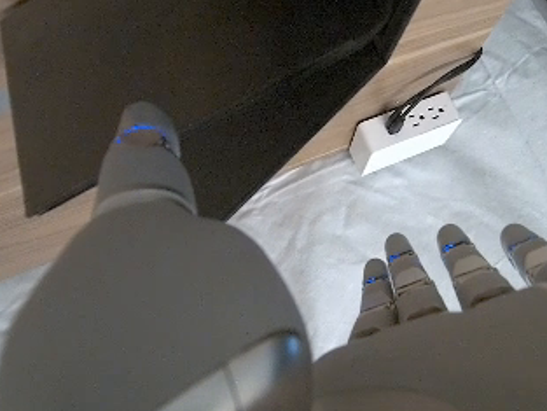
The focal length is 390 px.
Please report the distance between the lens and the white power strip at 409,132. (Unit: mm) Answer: 495
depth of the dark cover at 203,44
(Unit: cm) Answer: 17.9
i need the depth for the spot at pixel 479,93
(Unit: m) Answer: 0.569
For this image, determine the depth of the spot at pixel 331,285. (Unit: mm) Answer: 505
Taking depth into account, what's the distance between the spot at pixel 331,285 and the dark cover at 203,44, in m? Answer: 0.380
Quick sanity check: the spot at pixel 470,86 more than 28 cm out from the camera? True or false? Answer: true
